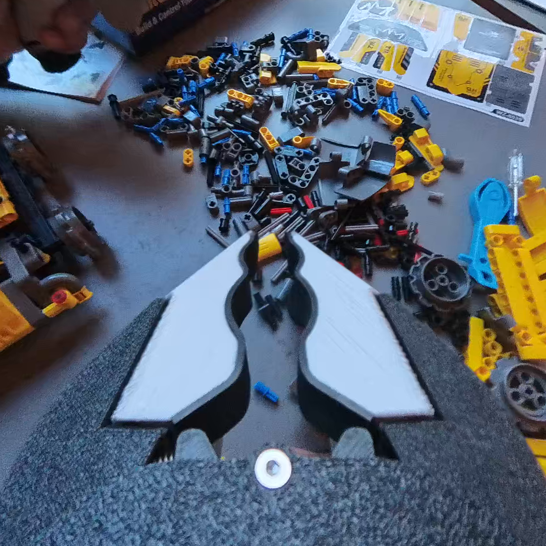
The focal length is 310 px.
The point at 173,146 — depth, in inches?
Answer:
10.1 in
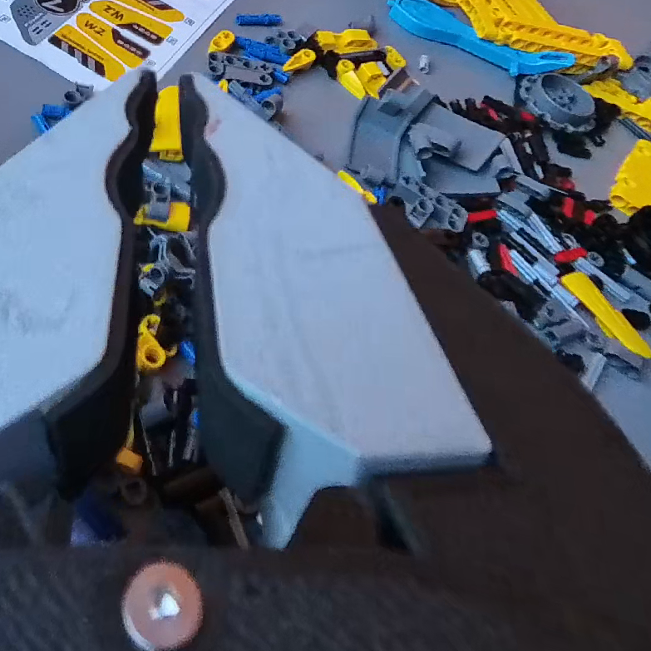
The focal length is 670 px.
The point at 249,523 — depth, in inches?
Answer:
8.3 in
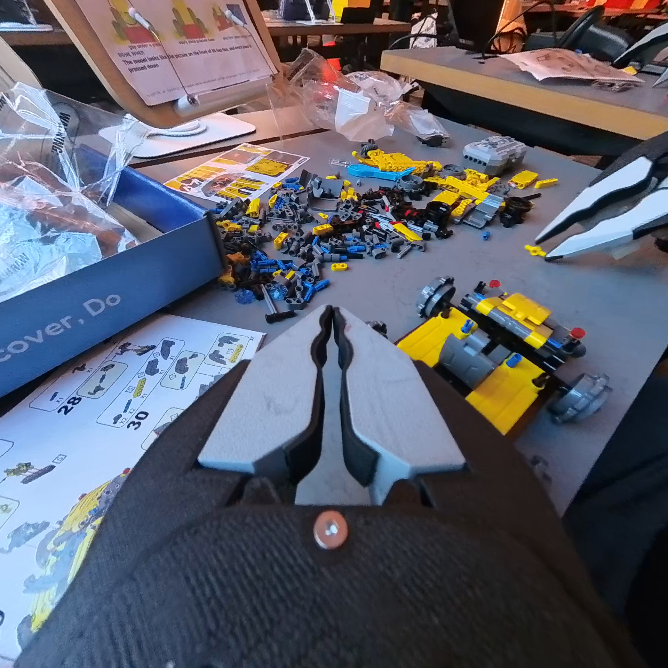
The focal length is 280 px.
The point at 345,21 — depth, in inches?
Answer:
61.2 in
